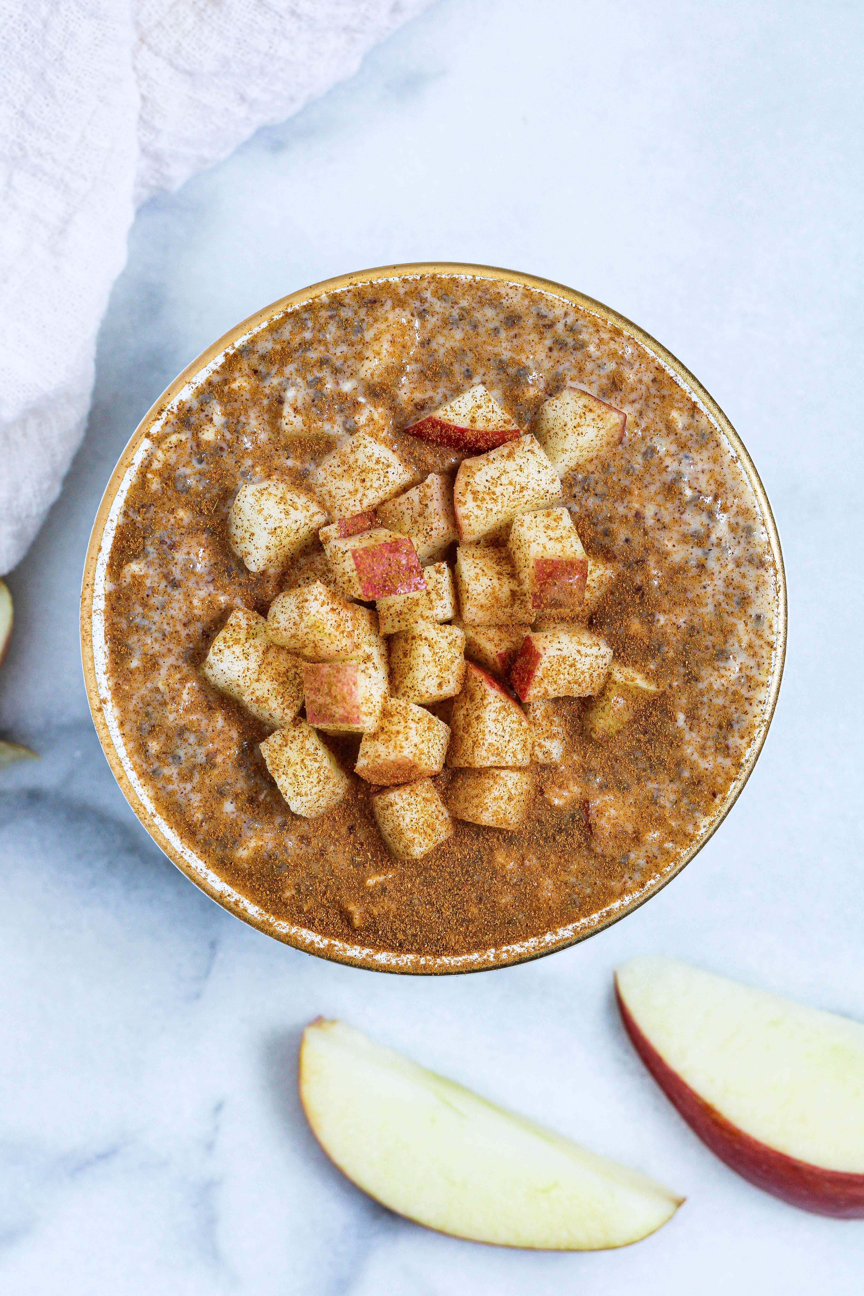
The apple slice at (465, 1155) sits 237 mm from the camera.
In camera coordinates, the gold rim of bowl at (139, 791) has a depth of 199 mm.
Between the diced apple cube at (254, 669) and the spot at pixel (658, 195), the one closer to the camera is the diced apple cube at (254, 669).
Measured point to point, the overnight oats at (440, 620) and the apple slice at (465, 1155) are 114 mm apart.
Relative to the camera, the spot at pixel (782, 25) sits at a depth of 246 mm.
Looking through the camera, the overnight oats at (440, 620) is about 196 mm away.
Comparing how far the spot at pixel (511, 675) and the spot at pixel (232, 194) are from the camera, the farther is the spot at pixel (232, 194).
